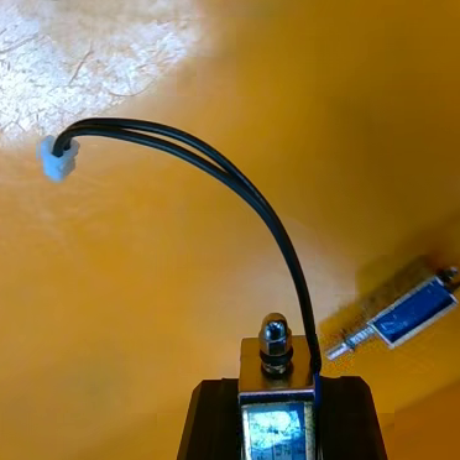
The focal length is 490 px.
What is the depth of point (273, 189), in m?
0.166
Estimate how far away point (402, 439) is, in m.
0.195
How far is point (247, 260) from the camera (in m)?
0.175
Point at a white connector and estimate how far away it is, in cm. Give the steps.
Pixel: (55, 168)
Endpoints: (37, 156), (75, 162)
Apparent size = √((75 − 37)² + (162 − 156)²) = 38 px
Physical size ≈ 1.2 cm
Distance = focal length × physical size / apparent size = 490 × 1.2 / 38 = 15.5 cm
